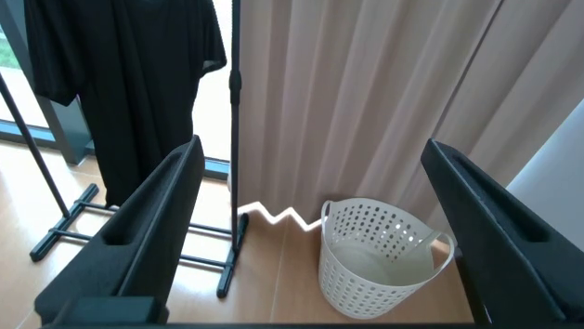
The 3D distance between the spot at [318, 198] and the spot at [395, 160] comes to 0.4 m.
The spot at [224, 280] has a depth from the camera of 1.2 m.
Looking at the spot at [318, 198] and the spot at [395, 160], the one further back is the spot at [318, 198].
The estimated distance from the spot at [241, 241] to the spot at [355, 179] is 0.6 m.
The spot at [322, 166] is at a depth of 1.2 m.
